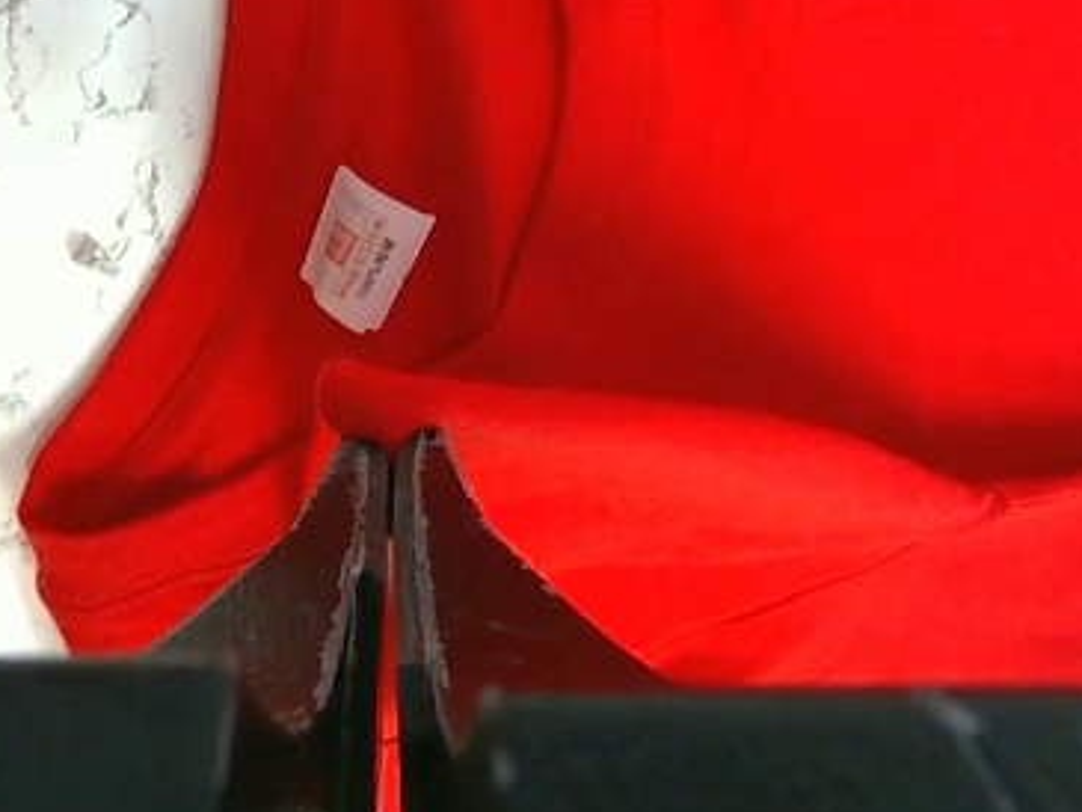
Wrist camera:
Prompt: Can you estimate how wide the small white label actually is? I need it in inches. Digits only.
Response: 0.8

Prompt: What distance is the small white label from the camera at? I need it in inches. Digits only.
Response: 8.9

